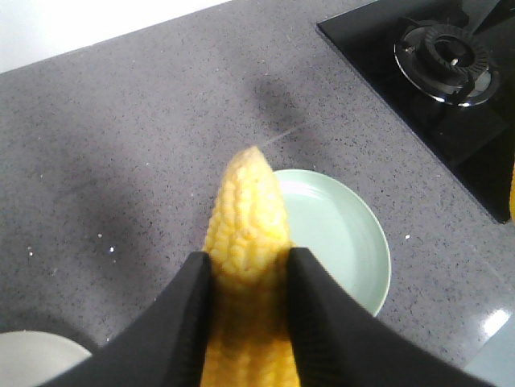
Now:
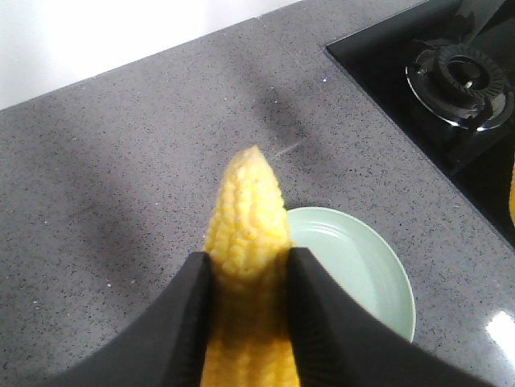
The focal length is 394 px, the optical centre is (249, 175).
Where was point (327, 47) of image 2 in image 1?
[318, 24]
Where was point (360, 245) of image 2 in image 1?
[342, 207]
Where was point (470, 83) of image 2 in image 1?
[455, 61]
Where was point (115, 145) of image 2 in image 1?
[109, 109]
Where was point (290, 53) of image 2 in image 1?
[282, 29]
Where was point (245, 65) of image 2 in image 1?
[237, 39]
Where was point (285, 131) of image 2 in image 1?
[274, 101]
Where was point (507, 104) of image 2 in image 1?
[492, 82]
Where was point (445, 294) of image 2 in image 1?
[422, 256]
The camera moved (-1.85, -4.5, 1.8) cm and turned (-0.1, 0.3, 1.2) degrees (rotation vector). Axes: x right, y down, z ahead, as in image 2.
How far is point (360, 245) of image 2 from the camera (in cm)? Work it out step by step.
Same point in image 1: (342, 207)
Lens distortion: small
Without the rotation = (342, 207) rotated by (0.1, -0.3, -1.2) degrees = (340, 204)
Parallax in y = 204 - 245 = -41 px
Pixels from centre = 204 - 175 = 29 px
Depth = (focal length × move down - pixels from centre × move ahead) / parallax = (394 × (-4.5) - 29 × 1.8) / (-41) = (-1773 - 52.2) / (-41) = -1825.2 / (-41) = 44.5 cm
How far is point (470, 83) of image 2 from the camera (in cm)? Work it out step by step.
Same point in image 1: (455, 61)
Lens distortion: small
Without the rotation = (455, 61) rotated by (0.1, -0.3, -1.2) degrees = (450, 56)
Parallax in y = 56 - 83 = -27 px
Pixels from centre = 56 - 175 = -119 px
Depth = (focal length × move down - pixels from centre × move ahead) / parallax = (394 × (-4.5) - (-119) × 1.8) / (-27) = (-1773 - (-214.2)) / (-27) = -1558.8 / (-27) = 57.7 cm
